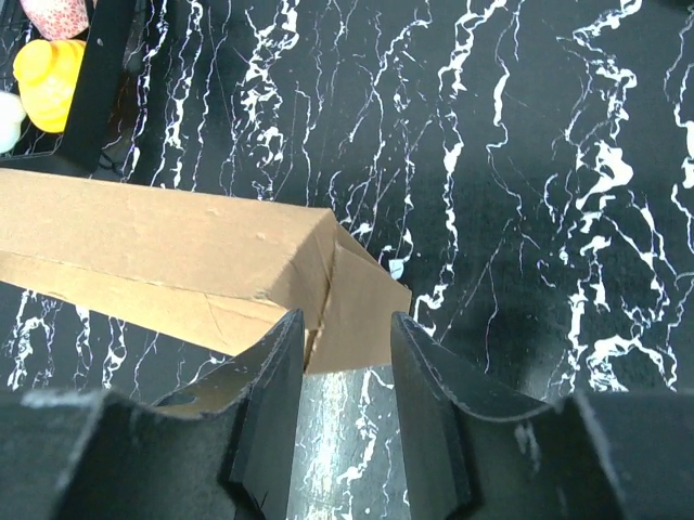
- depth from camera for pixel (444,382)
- Approximately 0.084 m.
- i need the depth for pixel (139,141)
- Approximately 0.502 m.
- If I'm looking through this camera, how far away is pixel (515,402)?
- Approximately 0.072 m.
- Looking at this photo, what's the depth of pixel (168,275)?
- Approximately 0.175 m.
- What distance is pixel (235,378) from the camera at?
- Approximately 0.086 m.
